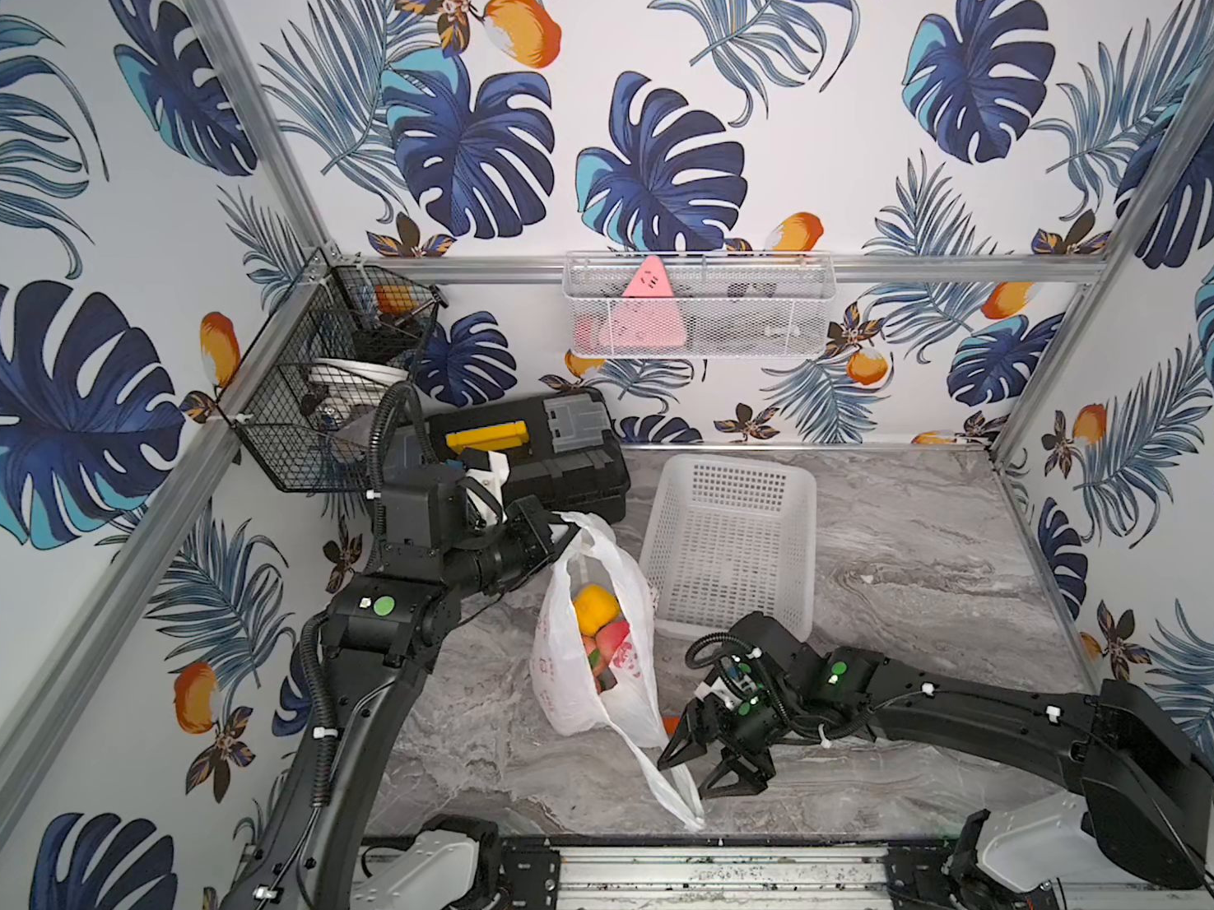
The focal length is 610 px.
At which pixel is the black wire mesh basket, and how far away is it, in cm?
(327, 380), 80.4 cm
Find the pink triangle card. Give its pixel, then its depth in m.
(644, 319), 0.883 m
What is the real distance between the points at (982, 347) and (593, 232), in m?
0.699
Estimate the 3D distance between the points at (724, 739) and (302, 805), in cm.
39.3
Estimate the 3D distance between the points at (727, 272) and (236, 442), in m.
0.693
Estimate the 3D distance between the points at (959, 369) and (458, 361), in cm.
91.4
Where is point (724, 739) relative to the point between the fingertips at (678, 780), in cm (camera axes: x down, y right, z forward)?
-7.3, 4.9, -6.7
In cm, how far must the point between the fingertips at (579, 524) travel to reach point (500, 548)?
12.9
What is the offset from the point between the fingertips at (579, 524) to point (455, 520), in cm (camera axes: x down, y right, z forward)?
-0.5, -7.8, -17.3
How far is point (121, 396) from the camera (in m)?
0.606
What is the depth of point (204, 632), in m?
0.712
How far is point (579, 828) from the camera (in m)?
0.807
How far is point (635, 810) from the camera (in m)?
0.821
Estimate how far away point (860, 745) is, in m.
0.869
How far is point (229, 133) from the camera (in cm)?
76.4
